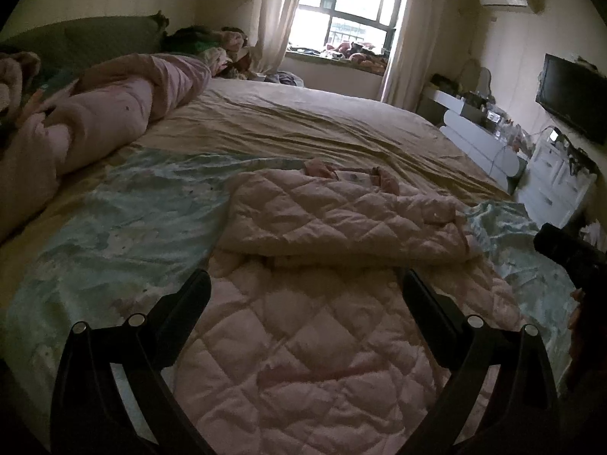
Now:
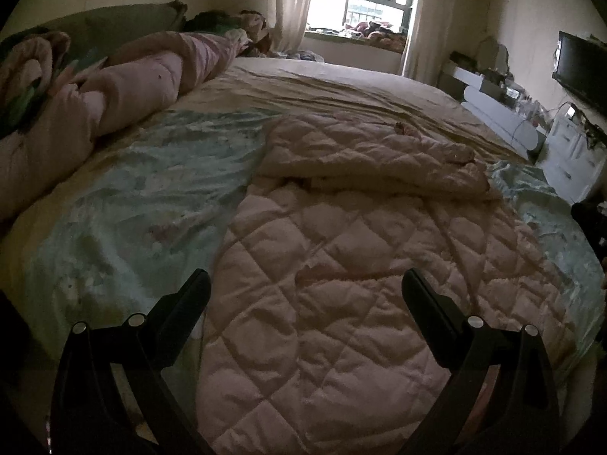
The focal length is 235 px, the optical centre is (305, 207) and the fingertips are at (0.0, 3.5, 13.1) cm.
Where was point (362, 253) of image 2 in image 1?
[324, 351]
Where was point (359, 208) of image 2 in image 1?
[325, 292]
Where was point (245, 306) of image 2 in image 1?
[210, 406]
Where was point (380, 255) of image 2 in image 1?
[343, 351]
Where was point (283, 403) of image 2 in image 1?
out of view
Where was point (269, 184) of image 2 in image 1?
[230, 261]
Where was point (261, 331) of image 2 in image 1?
[226, 430]
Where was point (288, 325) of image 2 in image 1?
[251, 424]
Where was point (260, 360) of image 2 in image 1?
[228, 454]
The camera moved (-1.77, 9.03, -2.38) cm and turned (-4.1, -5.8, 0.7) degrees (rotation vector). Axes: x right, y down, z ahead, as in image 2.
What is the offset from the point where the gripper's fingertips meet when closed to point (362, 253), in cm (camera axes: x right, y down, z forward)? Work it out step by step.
Match in image 1: (324, 351)
Lens distortion: too large to triangulate
Estimated depth: about 25.7 cm
Right of the camera: about 6.5 cm
Down from the camera: about 5.3 cm
Offset = (right, down, depth) - fingertips = (6.5, 5.3, 25.7) - (0.0, 3.5, 13.1) = (6.5, 1.8, 12.6) cm
Between the fingers? no
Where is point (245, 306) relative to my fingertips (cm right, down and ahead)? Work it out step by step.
Match in image 1: (210, 406)
Lens distortion: too large to triangulate
Estimated depth: about 18.7 cm
Right of the camera: about -5.2 cm
Down from the camera: about 8.6 cm
Offset = (right, down, depth) - fingertips = (-5.2, 8.6, 18.7) - (0.0, 3.5, 13.1) = (-5.2, 5.1, 5.6) cm
Between the fingers? no
